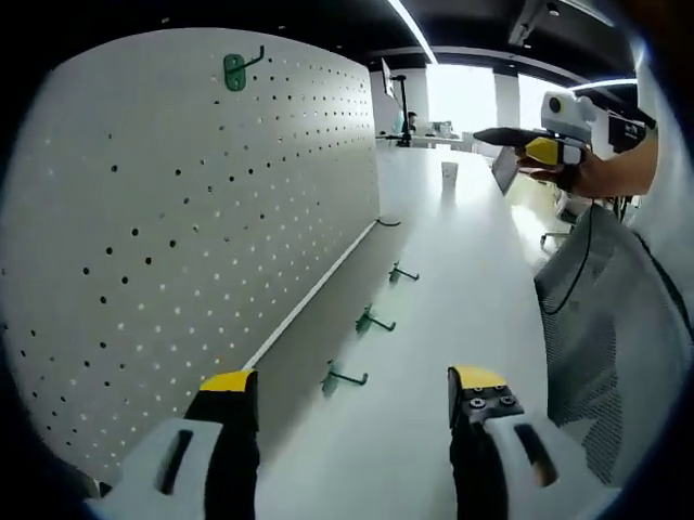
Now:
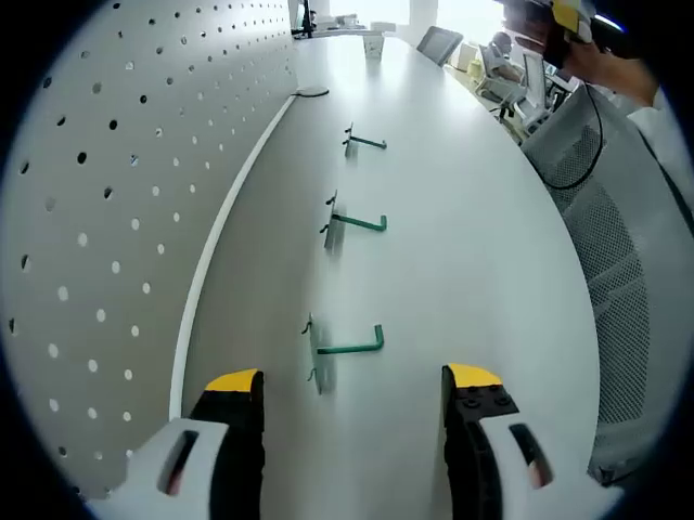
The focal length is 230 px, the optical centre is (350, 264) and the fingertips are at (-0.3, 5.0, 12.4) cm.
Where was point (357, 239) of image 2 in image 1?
[375, 333]
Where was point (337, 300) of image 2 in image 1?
[350, 359]
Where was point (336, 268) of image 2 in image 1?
[357, 343]
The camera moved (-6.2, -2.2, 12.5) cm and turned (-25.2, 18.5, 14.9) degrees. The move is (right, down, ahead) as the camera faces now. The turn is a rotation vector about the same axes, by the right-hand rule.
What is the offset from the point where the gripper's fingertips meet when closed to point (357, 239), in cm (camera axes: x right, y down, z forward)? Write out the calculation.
In image 1: (375, 333)
Lens distortion: small
With the camera's turn undone = (375, 333) rotated by (25.2, -18.5, -14.9) degrees = (303, 231)
Parallax in x = 303 - 357 = -54 px
Pixels from centre = 303 - 350 = -47 px
Depth = (focal length * move right - pixels from centre * move ahead) / parallax = (230 * (-6.2) - (-47) * 12.5) / (-54) = (-1426 - (-587.5)) / (-54) = -838.5 / (-54) = 15.5 cm
Right of the camera = (x - centre x) * depth / focal length = (357 - 350) * 15.5 / 230 = 0.5 cm
Down from the camera = (y - centre y) * depth / focal length = (239 - 264) * 15.5 / 230 = -1.7 cm
Offset = (right, down, depth) - fingertips = (0.5, -1.7, 15.5) - (-0.3, 5.0, 12.4) = (0.8, -6.7, 3.1) cm
Is that point where the fingertips would close? no
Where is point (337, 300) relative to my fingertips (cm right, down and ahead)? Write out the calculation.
In image 1: (350, 359)
Lens distortion: too large to triangulate
Depth ≈ 14.1 cm
Right of the camera = (x - centre x) * depth / focal length = (337 - 350) * 14.1 / 230 = -0.8 cm
Down from the camera = (y - centre y) * depth / focal length = (300 - 264) * 14.1 / 230 = 2.2 cm
Offset = (right, down, depth) - fingertips = (-0.8, 2.2, 14.1) - (-0.3, 5.0, 12.4) = (-0.5, -2.8, 1.7) cm
Is that point where the fingertips would close? no
